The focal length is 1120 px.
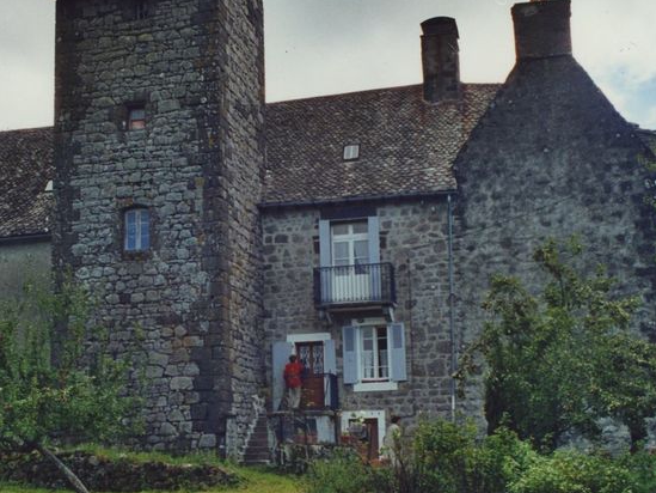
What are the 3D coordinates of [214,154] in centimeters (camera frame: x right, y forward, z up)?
(-230, 2269, 185)

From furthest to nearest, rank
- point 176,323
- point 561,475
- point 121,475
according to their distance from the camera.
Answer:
point 176,323 > point 121,475 > point 561,475

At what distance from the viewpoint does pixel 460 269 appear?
2375cm

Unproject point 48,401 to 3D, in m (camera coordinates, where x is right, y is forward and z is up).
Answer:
(-4.11, 16.25, -2.27)

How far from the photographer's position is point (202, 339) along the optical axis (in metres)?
21.9

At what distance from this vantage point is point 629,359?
16.4 meters

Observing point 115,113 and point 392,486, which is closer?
point 392,486

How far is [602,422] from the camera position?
22.0m

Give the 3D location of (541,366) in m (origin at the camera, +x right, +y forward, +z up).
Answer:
(3.09, 16.22, -1.74)

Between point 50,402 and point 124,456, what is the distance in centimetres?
308

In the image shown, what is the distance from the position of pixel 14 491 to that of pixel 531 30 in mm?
14506

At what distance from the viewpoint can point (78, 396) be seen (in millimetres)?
16627

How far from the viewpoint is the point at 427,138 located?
25841 mm

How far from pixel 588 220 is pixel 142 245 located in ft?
30.2

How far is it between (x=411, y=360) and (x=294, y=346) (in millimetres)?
2570

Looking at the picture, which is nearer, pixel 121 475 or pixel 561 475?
pixel 561 475

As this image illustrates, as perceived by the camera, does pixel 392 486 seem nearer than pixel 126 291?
Yes

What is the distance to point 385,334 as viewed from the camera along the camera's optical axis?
2385cm

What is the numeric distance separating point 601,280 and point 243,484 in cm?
673

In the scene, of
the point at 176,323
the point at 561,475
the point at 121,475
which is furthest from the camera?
the point at 176,323

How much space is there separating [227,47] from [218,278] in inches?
197

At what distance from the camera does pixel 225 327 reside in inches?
862

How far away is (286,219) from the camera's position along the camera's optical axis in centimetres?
2476
